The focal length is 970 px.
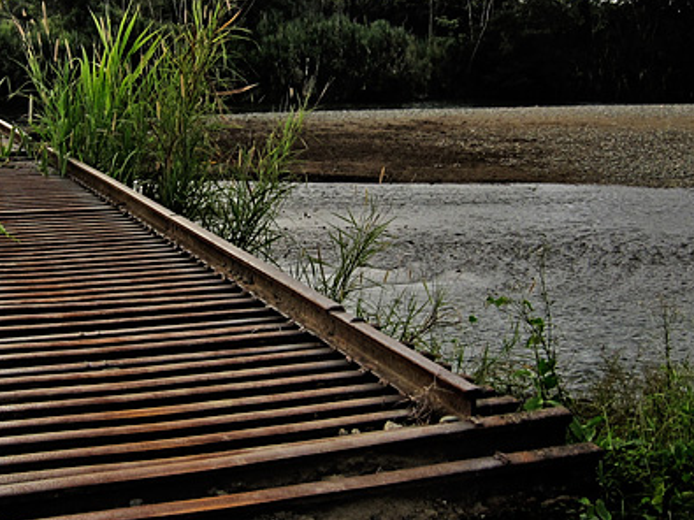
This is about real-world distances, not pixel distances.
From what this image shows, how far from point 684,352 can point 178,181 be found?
205 centimetres

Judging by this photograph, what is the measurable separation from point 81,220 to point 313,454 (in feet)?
7.39

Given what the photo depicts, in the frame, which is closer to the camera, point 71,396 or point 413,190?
point 71,396

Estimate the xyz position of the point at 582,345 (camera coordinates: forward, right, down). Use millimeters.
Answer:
(3262, 775, 279)

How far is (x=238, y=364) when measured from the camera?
6.03 feet

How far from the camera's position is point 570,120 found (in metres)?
13.3

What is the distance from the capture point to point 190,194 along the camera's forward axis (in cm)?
403

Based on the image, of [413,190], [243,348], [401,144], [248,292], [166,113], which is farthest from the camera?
[401,144]

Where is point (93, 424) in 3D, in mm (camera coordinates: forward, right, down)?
(1507, -394, 256)

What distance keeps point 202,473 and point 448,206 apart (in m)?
5.31

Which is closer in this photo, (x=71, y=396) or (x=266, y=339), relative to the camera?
(x=71, y=396)

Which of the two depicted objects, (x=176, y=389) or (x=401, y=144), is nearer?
(x=176, y=389)

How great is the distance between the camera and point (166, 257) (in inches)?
111

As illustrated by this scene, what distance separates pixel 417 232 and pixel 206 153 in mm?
1614

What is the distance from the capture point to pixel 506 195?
7.04 m

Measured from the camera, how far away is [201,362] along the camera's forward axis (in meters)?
1.82

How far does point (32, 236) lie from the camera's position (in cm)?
306

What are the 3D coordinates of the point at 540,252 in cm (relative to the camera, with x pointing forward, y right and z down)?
(492, 97, -4)

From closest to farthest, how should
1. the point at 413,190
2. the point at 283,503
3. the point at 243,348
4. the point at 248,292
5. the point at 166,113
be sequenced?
1. the point at 283,503
2. the point at 243,348
3. the point at 248,292
4. the point at 166,113
5. the point at 413,190

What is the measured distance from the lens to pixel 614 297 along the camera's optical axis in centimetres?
398

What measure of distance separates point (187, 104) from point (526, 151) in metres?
6.11

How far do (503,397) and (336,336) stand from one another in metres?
0.47

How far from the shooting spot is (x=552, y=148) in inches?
386
